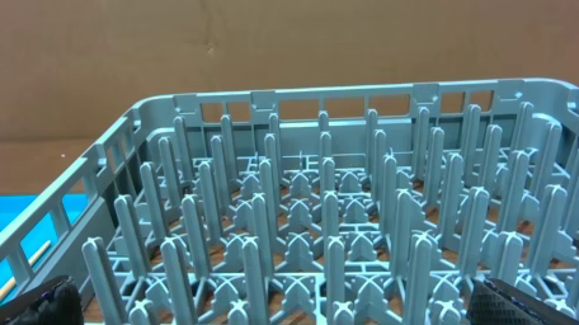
closest between point <391, 88> and point <32, 276>	point <32, 276>
d(point <309, 141>, point <391, 88>)	114 mm
Euclidean distance point <32, 276> to point <193, 201>	119 mm
camera-to-point <309, 141> distance	499 mm
point <498, 166> z distance from camera	451 mm
closer one (point <193, 201>, point <29, 185>)	point <193, 201>
point <6, 276> camera depth	364 mm
